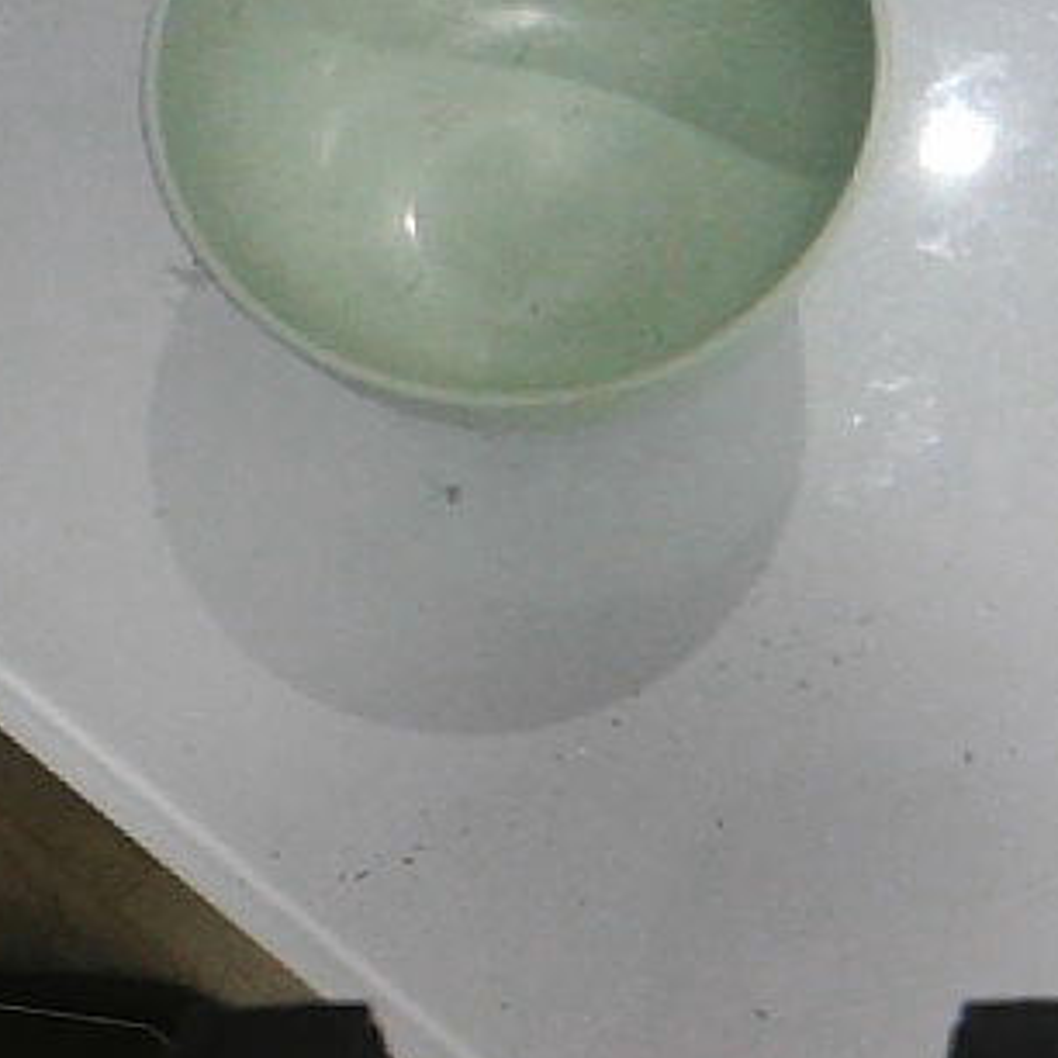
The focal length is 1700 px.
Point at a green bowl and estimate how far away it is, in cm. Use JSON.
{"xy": [506, 143], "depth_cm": 37.6}
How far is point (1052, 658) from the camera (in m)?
0.345
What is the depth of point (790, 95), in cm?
33.4
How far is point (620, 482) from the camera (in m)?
0.356
